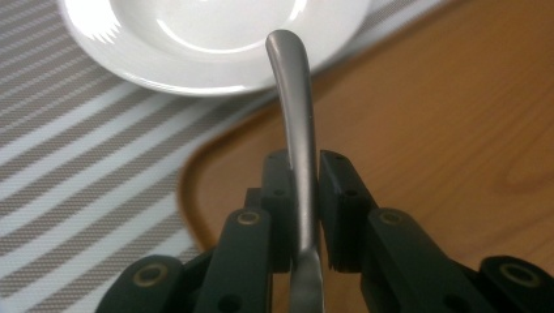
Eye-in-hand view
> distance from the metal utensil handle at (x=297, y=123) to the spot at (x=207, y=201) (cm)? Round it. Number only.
9
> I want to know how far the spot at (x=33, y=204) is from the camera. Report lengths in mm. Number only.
170
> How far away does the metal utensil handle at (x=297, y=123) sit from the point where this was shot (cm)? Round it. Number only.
10
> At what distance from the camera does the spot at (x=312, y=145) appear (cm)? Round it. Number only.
10
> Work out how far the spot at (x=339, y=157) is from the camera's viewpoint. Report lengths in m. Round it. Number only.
0.10
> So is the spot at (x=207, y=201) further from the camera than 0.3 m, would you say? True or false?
false
